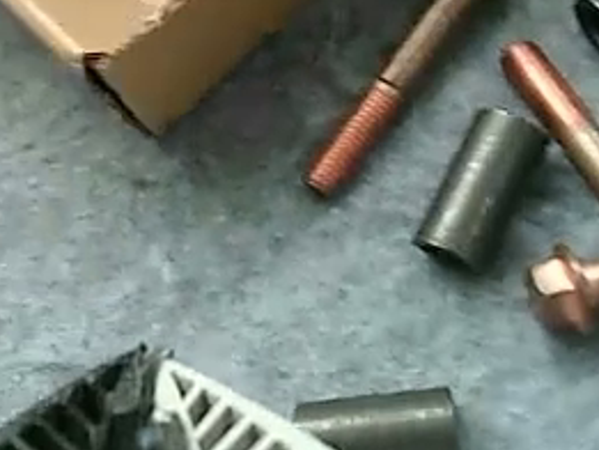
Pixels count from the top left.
> how about the loose sleeve near (382, 432), is it farther than 20 inches from the camera
Write 1 for yes and 0 for no.
0
> For this image, determine the depth of the point at (301, 377). Tell me briefly.
9.4 inches, roughly.
> Looking at this photo, what's the depth of the point at (389, 285)? Tell me briefly.
The camera is 9.5 inches from the point at (389, 285).
> What's the depth of the point at (345, 194) in this frame? Tell me briefly.
Close to 9.8 inches.
